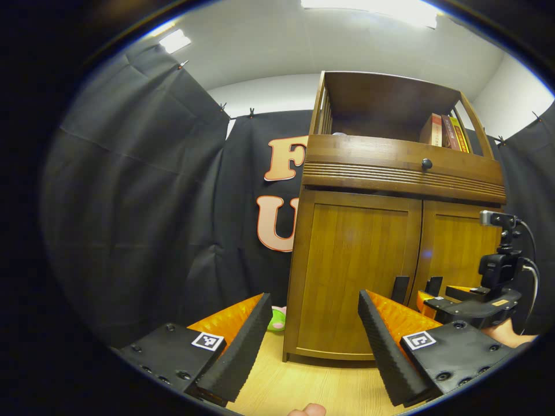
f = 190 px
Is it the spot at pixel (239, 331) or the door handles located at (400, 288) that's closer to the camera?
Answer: spot at pixel (239, 331)
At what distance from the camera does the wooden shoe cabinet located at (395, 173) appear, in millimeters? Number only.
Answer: 332
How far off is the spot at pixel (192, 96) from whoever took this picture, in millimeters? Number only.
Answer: 802
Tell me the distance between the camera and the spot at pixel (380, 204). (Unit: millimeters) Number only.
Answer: 344
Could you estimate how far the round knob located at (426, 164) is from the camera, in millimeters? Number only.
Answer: 295
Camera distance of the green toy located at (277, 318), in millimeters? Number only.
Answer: 588
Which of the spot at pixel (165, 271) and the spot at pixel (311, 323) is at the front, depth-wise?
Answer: spot at pixel (311, 323)
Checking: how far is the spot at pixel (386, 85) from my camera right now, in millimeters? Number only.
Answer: 498
